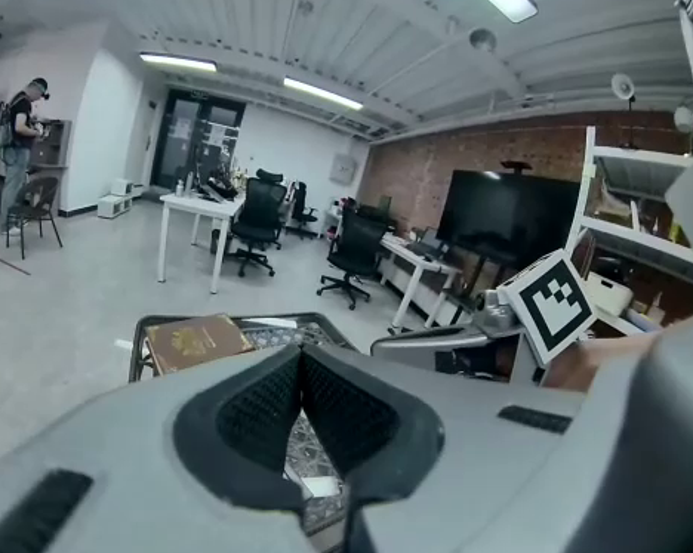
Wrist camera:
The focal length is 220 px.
camera to the point at (390,95) distance pls
Use m.
The depth is 2.85 m.
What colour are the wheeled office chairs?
Black
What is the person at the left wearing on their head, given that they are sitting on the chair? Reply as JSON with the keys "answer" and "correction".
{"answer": "a dark cap or headgear", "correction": "The person is standing, not sitting on the chair."}
Is the distance from the camera to the brown book located at (194,340) greater than the distance to the point at (325,39)?
No
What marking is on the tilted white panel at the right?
A black-and-white square fiducial marker
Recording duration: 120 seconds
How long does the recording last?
The recording lasts 120 seconds.
Find the distance between the point at (162,87) and the camera. Use m.
About 2.53 m from the camera.
If I'm looking through this camera, how far away is the point at (443,268)? Use m.
Around 2.30 m.
